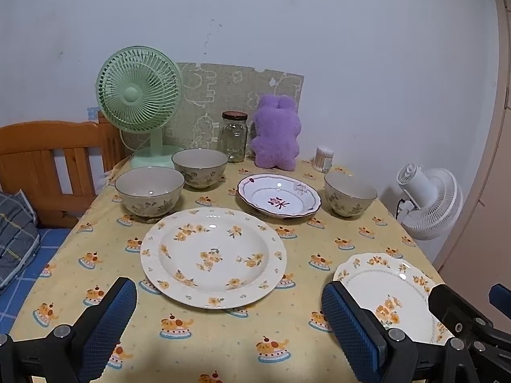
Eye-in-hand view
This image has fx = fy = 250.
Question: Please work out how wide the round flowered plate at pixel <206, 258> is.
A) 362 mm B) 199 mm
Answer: B

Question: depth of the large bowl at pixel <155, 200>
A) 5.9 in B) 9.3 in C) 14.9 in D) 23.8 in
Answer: C

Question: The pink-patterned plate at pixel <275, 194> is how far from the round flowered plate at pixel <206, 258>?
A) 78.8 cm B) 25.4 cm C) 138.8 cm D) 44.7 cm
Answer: B

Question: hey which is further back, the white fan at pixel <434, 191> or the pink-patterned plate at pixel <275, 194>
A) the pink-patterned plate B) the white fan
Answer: B

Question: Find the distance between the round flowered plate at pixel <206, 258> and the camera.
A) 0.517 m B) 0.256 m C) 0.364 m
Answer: C

